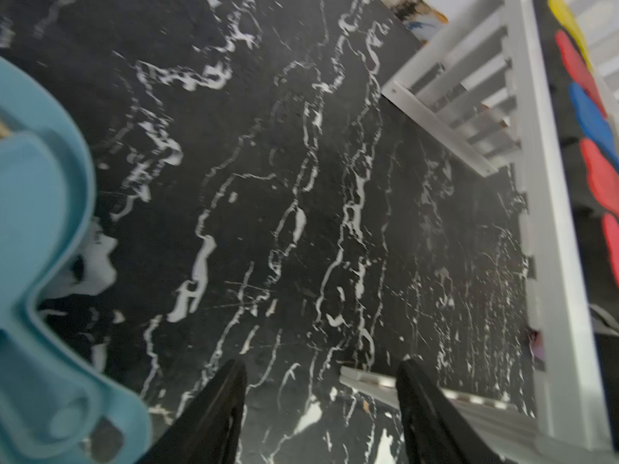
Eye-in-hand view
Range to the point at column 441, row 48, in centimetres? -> 24.0cm, roughly.
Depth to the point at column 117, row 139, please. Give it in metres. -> I'd say 0.164m.
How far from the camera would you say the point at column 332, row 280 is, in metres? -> I'd say 0.212m.
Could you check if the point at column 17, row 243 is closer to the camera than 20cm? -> yes
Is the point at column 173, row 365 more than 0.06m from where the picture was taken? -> yes
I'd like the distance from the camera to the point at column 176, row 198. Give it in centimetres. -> Somewhere near 17.2cm.
